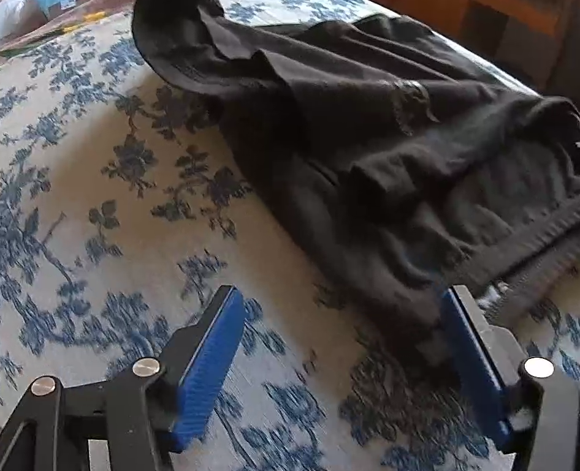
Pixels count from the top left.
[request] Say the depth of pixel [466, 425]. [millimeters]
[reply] It's about 109mm away.
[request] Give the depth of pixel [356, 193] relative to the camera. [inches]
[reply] Depth: 6.0in.
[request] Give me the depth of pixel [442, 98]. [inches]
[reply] I'd say 6.9in.
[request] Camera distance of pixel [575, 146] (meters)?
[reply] Maybe 0.168m.
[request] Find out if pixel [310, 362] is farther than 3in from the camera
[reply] yes
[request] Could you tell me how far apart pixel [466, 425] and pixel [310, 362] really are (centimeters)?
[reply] I get 6.0cm.
